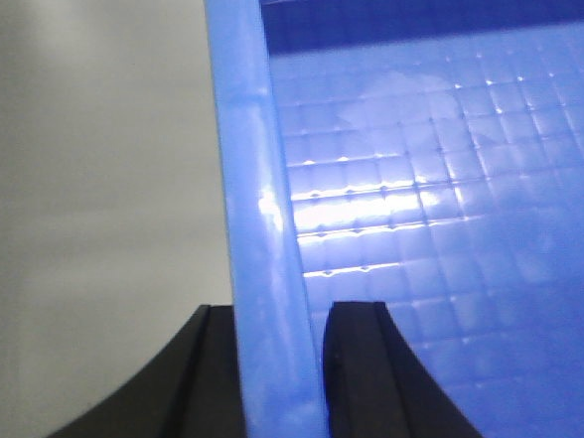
**Question:** Find the depth of pixel (375, 218).
**Answer:** 10.7 in.

**Question:** How far is pixel (424, 97) from me, looking through this camera?
**Answer:** 11.7 in.

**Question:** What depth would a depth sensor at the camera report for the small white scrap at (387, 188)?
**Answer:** Small white scrap not found.

**Question:** Is the blue bin at (442, 176) less than 5 in out from the lens?
**Answer:** No.

